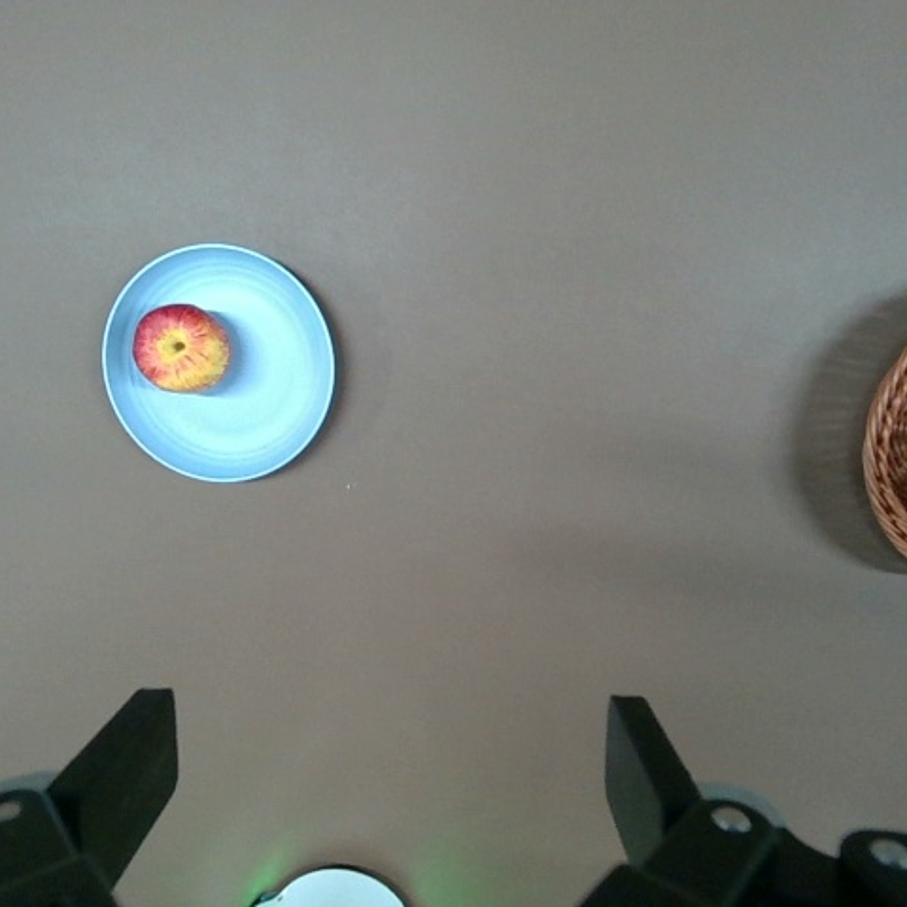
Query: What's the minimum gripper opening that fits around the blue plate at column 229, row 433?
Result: 19.7 cm
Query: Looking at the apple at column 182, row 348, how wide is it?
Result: 7.1 cm
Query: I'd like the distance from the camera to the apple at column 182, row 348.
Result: 56.9 cm
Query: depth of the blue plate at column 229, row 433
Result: 64.1 cm
